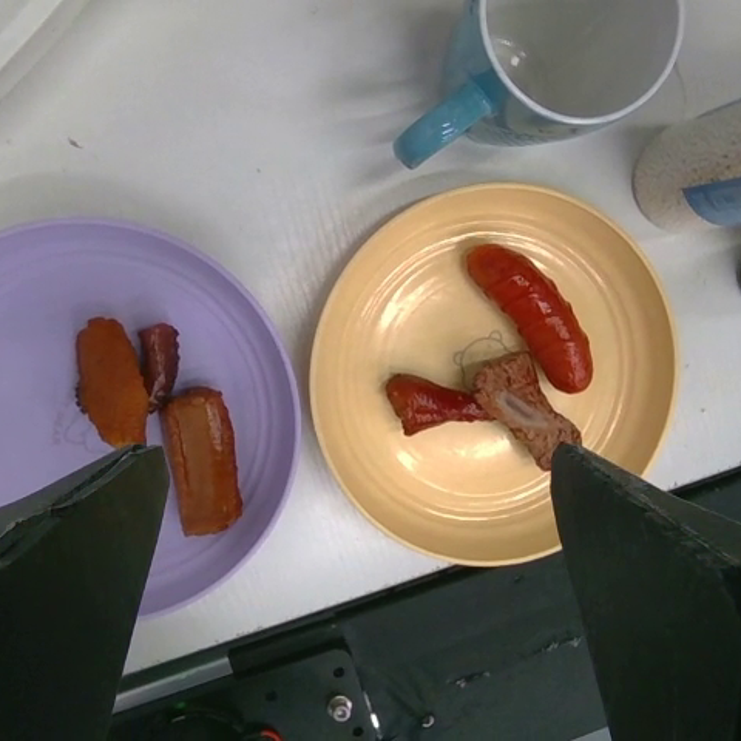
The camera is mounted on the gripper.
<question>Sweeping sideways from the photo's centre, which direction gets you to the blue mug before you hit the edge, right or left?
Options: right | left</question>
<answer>right</answer>
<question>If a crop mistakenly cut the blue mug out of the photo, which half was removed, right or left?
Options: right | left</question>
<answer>right</answer>
